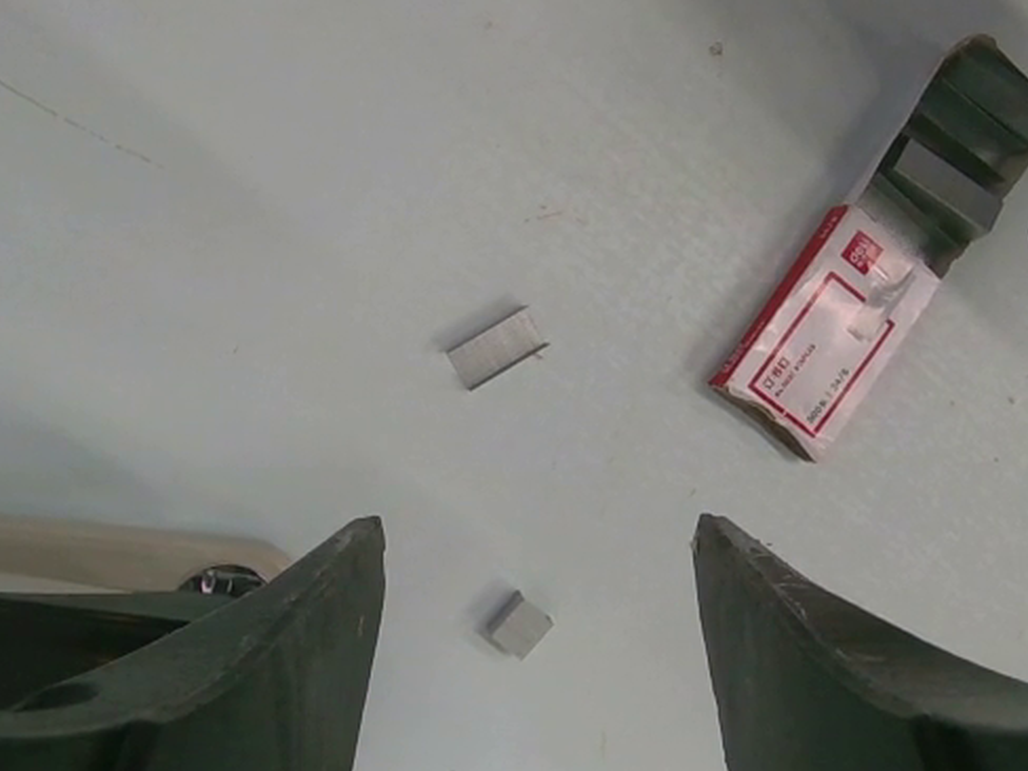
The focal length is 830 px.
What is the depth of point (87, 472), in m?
0.218
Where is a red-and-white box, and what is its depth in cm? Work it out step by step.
Position in the image: (860, 285)
Edge pixels: (767, 418), (897, 231)
Apparent size = √((897 - 767)² + (418 - 231)²) = 228 px
True size ≈ 6.6 cm
Distance = focal length · true size / apparent size = 830 · 6.6 / 228 = 24.0 cm
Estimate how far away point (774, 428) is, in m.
0.242
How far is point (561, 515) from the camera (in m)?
0.241
